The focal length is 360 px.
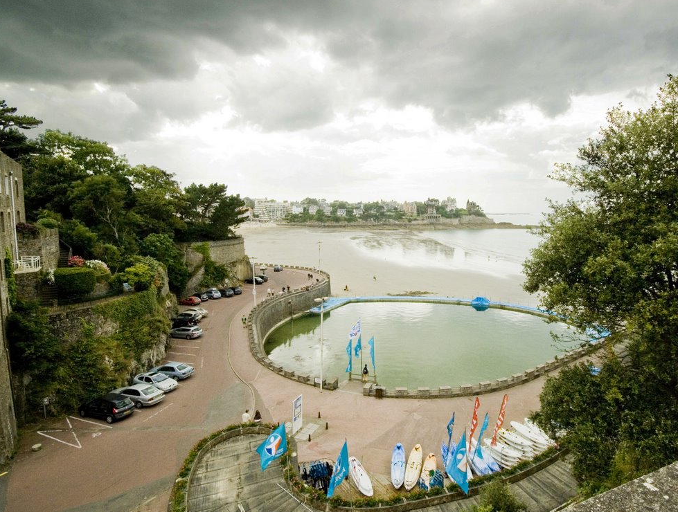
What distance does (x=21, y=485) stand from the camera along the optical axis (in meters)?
13.5

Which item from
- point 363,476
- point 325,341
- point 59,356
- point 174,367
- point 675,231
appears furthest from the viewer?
point 325,341

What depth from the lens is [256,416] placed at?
57.2ft

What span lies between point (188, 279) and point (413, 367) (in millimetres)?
26875

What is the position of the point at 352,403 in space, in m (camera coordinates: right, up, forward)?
(0.72, -7.88, 19.57)

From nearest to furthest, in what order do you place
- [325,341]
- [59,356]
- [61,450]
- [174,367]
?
[61,450] → [59,356] → [174,367] → [325,341]

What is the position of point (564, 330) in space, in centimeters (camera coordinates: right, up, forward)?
(2282, -754, 3722)

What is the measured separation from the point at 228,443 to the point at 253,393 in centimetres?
640

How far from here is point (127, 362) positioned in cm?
2169

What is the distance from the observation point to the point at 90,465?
1472 centimetres

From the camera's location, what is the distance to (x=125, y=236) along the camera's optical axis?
116 ft

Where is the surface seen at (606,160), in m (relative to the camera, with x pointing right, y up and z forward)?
(8.25, 2.96, 11.33)

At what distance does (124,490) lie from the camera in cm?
1334

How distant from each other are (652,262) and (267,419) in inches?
645

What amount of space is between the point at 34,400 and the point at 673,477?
2324 centimetres

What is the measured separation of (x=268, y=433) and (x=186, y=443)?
4.41 meters

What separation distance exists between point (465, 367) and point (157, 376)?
70.4ft

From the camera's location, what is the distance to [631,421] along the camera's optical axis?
9.79 metres

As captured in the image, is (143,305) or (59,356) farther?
(143,305)

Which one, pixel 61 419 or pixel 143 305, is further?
pixel 143 305

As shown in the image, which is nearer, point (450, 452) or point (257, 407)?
point (450, 452)

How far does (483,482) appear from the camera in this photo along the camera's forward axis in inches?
494

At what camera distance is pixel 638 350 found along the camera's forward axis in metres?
10.2
